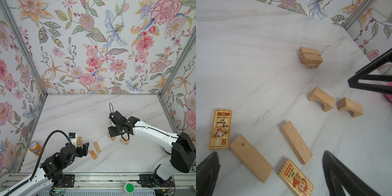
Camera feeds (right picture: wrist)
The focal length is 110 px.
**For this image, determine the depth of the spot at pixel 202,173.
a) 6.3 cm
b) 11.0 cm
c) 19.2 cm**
a) 6.3 cm

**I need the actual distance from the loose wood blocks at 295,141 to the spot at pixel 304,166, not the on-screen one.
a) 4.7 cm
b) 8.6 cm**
a) 4.7 cm

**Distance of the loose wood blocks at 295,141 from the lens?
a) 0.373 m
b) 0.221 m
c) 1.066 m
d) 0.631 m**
b) 0.221 m

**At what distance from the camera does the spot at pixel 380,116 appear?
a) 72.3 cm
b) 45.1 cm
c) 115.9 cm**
b) 45.1 cm

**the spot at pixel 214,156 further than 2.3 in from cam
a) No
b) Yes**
b) Yes

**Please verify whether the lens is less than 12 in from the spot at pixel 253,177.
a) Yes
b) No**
a) Yes

